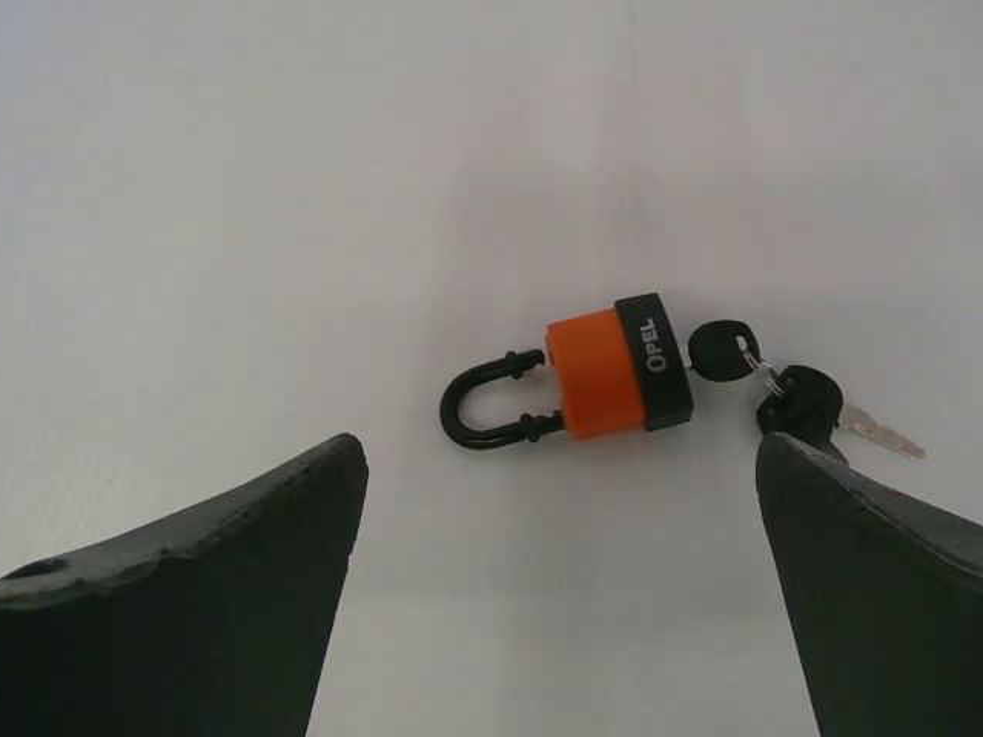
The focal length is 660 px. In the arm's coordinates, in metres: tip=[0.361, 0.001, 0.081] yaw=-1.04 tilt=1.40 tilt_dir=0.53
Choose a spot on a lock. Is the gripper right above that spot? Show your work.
Lock: pixel (610, 346)
Spot straight below the gripper: (564, 540)
Gap right in the image ≈ 0.016 m
Gap up in the image ≈ 0.059 m
Image right, in the arm's axes = (cos(yaw), sin(yaw)) = (cos(-1.04), sin(-1.04)) = (0.506, -0.862)
Image up, in the arm's axes = (-sin(yaw), cos(yaw)) = (0.862, 0.506)
Move = gap right × image right + gap up × image up = 0.016 × (0.506, -0.862) + 0.059 × (0.862, 0.506) = (0.059, 0.016) m
Goal = tip + move = (0.361, 0.001) + (0.059, 0.016) = (0.420, 0.017) m
Distance to move = √(0.059² + 0.016²) = 0.061 m
Lined up (within 0.02 m)? 0.061 ≥ 0.02, so no
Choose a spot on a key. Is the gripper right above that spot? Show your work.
Key: pixel (724, 344)
Spot straight below the gripper: (564, 540)
Gap right in the image ≈ 0.057 m
Gap up in the image ≈ 0.063 m
Image right, in the arm's axes = (cos(yaw), sin(yaw)) = (cos(-1.04), sin(-1.04)) = (0.506, -0.862)
Image up, in the arm's axes = (-sin(yaw), cos(yaw)) = (0.862, 0.506)
Move = gap right × image right + gap up × image up = 0.057 × (0.506, -0.862) + 0.063 × (0.862, 0.506) = (0.083, -0.017) m
Goal = tip + move = (0.361, 0.001) + (0.083, -0.017) = (0.444, -0.016) m
Distance to move = √(0.083² + (-0.017)²) = 0.085 m
Lined up (within 0.02 m)? 0.085 ≥ 0.02, so no
